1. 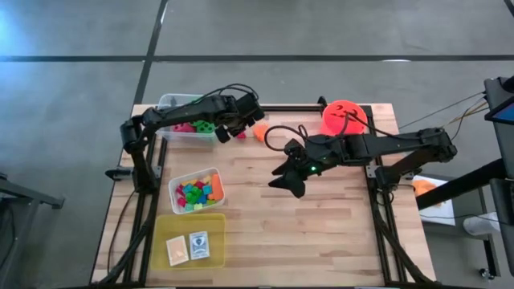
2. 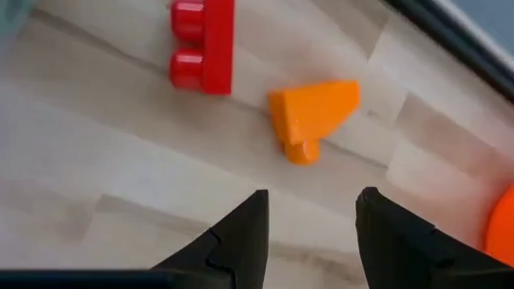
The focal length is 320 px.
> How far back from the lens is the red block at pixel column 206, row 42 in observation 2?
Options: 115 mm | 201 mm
201 mm
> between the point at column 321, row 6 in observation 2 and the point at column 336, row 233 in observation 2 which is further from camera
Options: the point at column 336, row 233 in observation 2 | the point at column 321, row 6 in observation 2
the point at column 336, row 233 in observation 2
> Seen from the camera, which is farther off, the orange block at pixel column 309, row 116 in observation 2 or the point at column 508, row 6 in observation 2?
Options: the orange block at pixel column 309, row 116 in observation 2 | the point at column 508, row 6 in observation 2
the point at column 508, row 6 in observation 2
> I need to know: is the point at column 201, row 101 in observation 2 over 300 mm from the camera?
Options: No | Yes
No
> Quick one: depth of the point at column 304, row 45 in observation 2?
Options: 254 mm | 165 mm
254 mm
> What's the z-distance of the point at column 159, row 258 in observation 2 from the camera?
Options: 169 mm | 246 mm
246 mm
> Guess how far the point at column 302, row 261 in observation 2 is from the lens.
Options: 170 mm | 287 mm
287 mm
